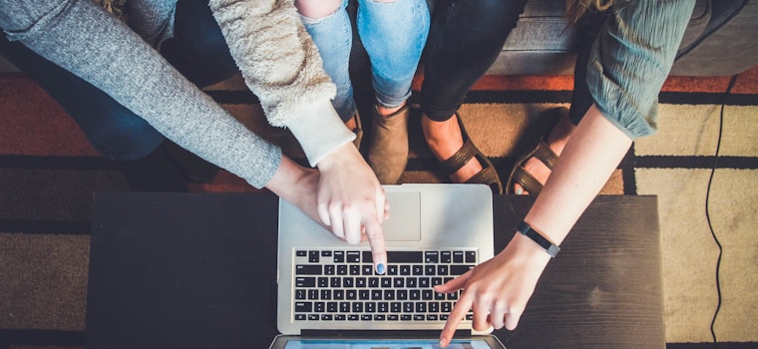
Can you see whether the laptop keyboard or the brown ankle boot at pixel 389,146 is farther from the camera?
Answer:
The brown ankle boot
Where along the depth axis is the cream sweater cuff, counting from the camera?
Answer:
30 inches
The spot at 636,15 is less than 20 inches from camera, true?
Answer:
No
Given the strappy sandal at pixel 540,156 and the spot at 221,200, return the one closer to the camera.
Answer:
The spot at 221,200
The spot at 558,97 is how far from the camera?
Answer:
52 inches
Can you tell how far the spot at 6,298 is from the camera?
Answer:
49 inches
